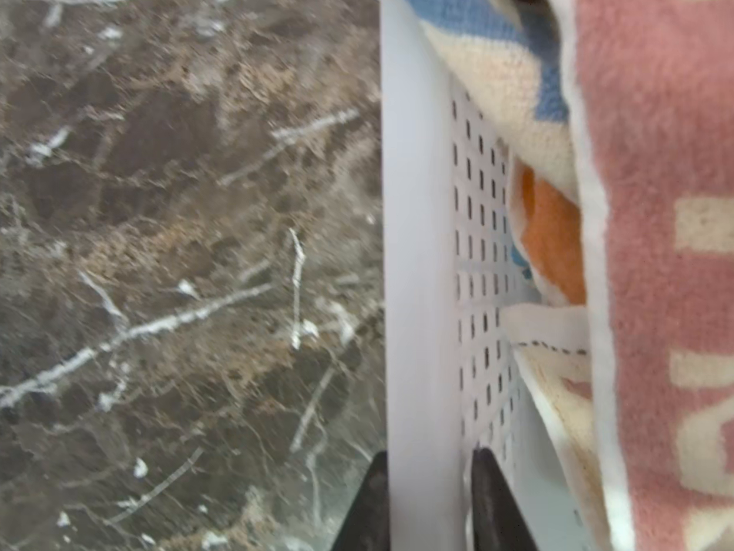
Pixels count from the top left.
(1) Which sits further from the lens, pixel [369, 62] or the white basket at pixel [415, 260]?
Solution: Pixel [369, 62].
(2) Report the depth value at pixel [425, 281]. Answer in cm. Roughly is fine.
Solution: 8 cm.
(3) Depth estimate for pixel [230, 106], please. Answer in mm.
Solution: 220 mm.
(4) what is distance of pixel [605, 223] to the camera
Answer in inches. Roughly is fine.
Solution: 3 in.
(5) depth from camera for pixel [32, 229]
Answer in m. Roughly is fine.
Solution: 0.26 m.
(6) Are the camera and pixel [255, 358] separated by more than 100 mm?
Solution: Yes.
